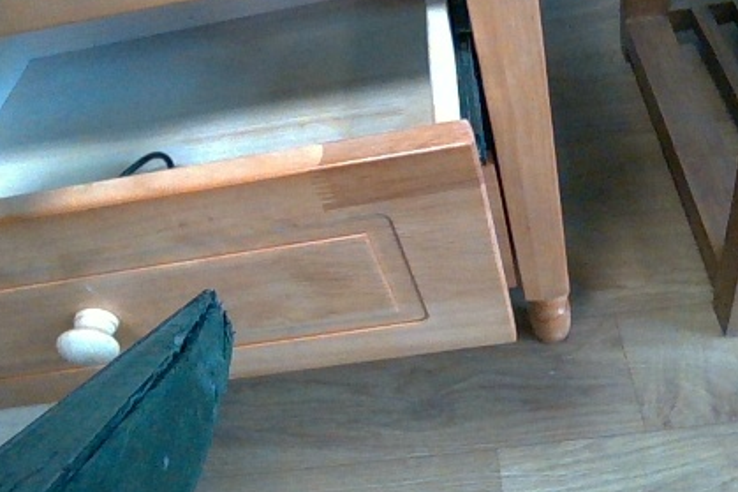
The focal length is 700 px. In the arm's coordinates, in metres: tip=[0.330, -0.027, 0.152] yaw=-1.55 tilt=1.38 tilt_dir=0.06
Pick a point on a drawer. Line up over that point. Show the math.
Drawer: at (192, 265)
Going straight down, the gripper lands: below the picture
Error right in the picture ≈ -0.139 m
Error up in the picture ≈ 0.127 m
Picture right, in the arm's axes = (cos(yaw), sin(yaw)) = (cos(-1.55), sin(-1.55)) = (0.021, -1.000)
Picture up, in the arm's axes = (-sin(yaw), cos(yaw)) = (1.000, 0.021)
Move = error right × picture right + error up × picture up = -0.139 × (0.021, -1.000) + 0.127 × (1.000, 0.021) = (0.124, 0.142) m
Target = tip + move = (0.330, -0.027) + (0.124, 0.142) = (0.454, 0.115) m
Distance to move = √(0.124² + 0.142²) = 0.189 m
Lined up to begin with (within 0.02 m)? 0.189 ≥ 0.02, so no
